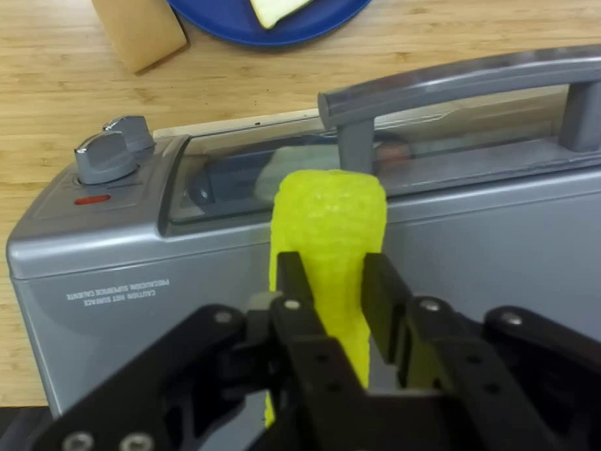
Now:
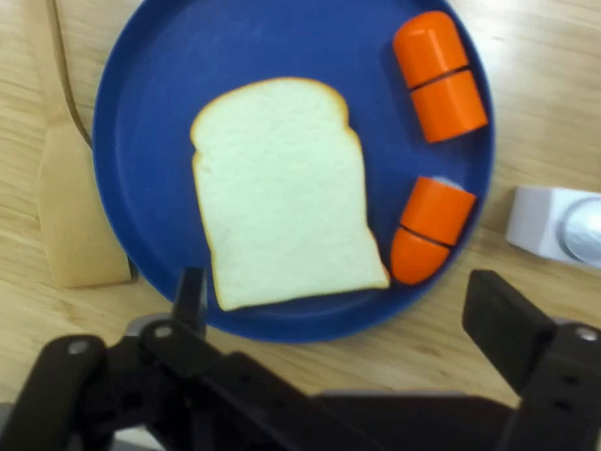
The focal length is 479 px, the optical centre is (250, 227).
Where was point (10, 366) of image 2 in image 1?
hidden
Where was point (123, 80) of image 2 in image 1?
out of view
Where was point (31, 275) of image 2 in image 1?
[103, 77]
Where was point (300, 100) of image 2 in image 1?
out of view
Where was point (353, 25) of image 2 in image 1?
out of view
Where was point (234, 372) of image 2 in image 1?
on the gripper
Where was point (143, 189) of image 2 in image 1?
out of view
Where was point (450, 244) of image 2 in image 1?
out of view
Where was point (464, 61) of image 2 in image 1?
out of view
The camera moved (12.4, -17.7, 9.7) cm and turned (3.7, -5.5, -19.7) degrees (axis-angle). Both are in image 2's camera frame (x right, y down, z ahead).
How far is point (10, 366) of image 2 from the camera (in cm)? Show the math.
In image 1: hidden, so can't triangulate
Depth ≈ 38.2 cm
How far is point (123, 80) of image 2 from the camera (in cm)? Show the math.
In image 1: out of view, so can't triangulate
Depth ≈ 31.7 cm
